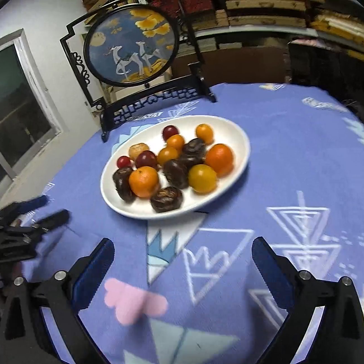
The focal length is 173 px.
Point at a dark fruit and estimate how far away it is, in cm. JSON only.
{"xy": [166, 199], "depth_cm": 21.1}
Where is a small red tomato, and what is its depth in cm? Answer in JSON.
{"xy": [123, 161], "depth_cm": 29.7}
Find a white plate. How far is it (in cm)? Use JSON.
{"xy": [238, 134], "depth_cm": 26.4}
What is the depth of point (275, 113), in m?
0.343
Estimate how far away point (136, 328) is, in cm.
13.3
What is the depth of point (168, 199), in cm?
21.0
